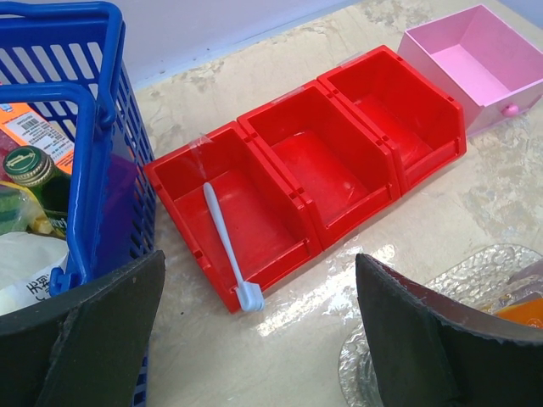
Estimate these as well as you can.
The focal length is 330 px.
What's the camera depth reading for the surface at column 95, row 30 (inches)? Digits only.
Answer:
11.3
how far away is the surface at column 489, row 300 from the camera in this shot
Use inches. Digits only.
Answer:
11.6
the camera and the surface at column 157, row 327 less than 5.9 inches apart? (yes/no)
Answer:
No
